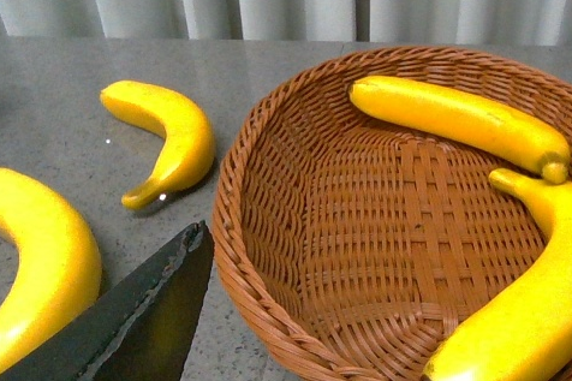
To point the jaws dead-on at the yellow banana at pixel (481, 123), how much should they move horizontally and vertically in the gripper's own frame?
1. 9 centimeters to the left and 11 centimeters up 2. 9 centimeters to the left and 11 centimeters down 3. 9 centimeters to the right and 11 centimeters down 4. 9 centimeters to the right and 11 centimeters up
3
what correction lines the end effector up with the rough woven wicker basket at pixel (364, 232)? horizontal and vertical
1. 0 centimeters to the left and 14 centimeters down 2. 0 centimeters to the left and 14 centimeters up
1
